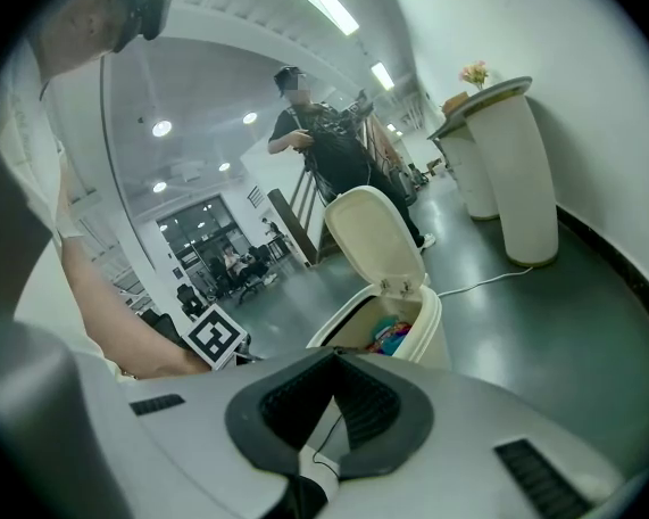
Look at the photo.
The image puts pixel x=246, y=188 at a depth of 5.64 m.
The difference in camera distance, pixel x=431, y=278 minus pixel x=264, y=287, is -2.71 m.
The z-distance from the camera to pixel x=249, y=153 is 2.49 m.
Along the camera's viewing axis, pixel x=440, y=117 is 2.74 m out.
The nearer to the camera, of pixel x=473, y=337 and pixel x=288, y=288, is pixel x=473, y=337.
